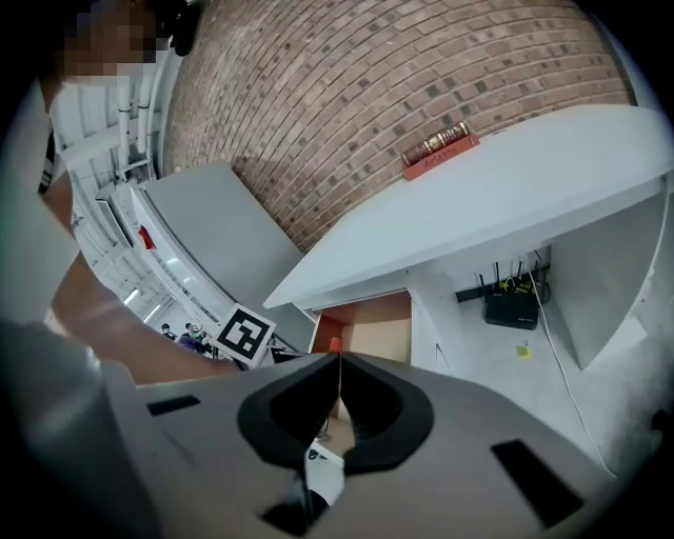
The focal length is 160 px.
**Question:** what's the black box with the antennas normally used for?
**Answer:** providing wifi or network access

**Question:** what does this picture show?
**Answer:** a fisheye view from a gripper reaching toward an open drawer in a white desk beside a brick wall.

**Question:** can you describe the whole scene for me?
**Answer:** a gripper with black fingers is pointed toward an open drawer under a white desk, and a couple of books lie on the desktop against a brick wall. there's a black router with antennas under the desk and a grey cabinet off to the left. part of a person's arm shows on the left, with a white ceiling and lights beyond.

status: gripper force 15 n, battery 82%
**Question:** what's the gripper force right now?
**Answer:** 15 n

**Question:** Which one is more distant from the lens: the red book near (440, 157) or point (370, 205)?
**Answer:** Point (370, 205).

